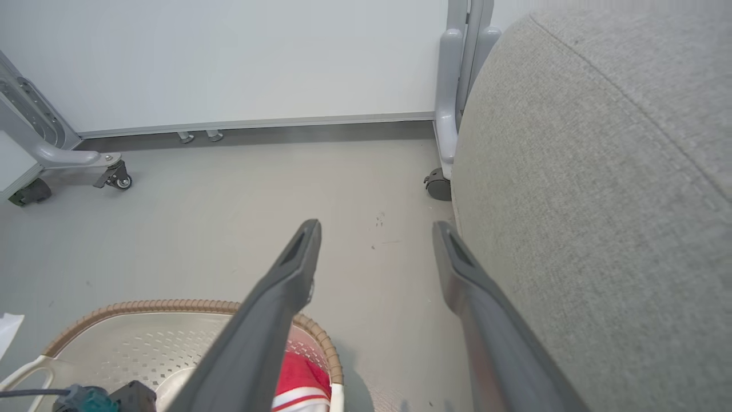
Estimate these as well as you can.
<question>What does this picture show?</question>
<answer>An open gripper points over a grey floor, with a basket holding red and white fabric at the lower left, a grey upholstered surface on the right, and white panels on wheeled stands behind.</answer>
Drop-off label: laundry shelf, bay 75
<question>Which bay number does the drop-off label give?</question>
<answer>Bay 75</answer>
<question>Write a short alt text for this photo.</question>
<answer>Robot gripper above a grey floor</answer>
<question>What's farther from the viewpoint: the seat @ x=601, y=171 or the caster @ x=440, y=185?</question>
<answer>The caster.</answer>
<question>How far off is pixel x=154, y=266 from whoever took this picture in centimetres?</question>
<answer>50.4 cm.</answer>
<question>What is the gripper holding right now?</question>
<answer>Nothing</answer>
